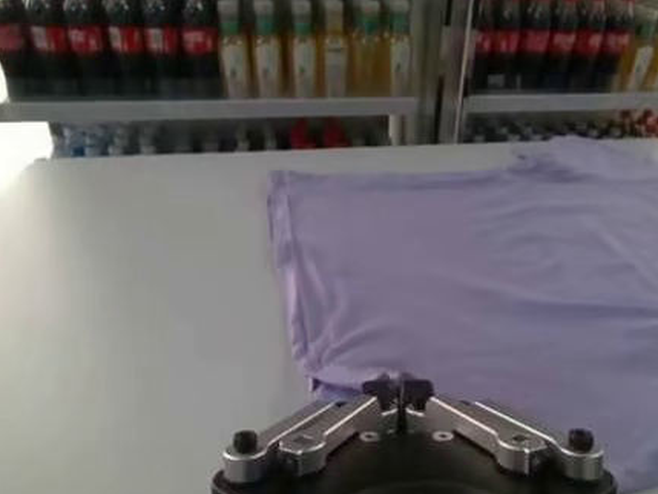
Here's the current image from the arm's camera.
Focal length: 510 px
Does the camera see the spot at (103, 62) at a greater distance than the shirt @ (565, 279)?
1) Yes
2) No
1
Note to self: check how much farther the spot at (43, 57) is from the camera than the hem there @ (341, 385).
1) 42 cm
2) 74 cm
2
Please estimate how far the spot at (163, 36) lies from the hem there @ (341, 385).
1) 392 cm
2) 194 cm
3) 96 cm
3
